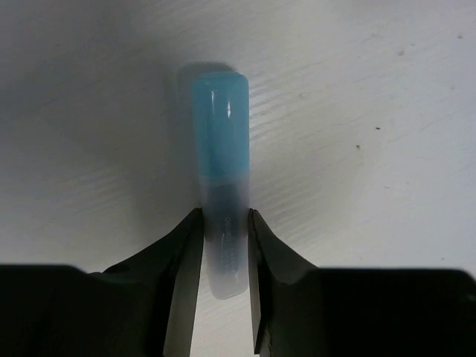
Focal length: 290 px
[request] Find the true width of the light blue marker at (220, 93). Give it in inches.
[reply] 0.9 inches.
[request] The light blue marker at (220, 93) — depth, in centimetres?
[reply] 11.4 centimetres.
